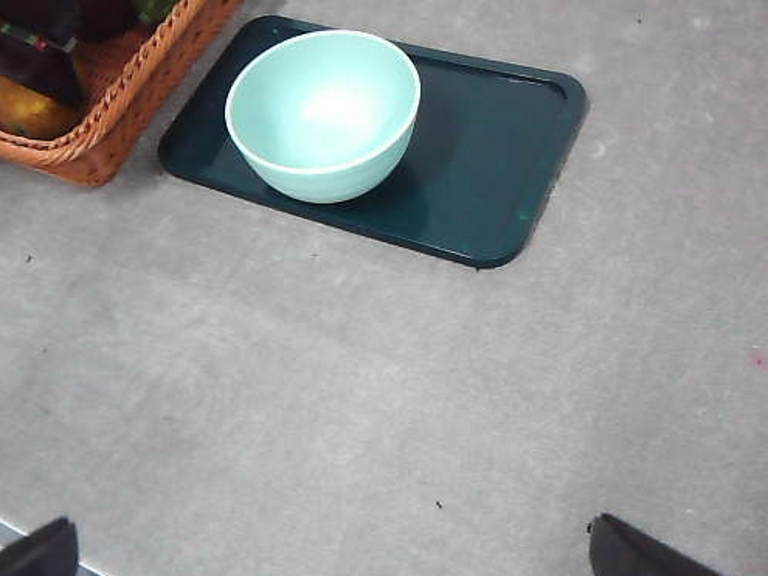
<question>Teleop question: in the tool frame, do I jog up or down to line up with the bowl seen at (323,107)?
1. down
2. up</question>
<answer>2</answer>
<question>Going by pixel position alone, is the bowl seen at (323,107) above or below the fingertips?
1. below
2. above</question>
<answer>2</answer>
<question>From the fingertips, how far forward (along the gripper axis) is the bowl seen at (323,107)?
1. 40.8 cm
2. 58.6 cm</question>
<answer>1</answer>
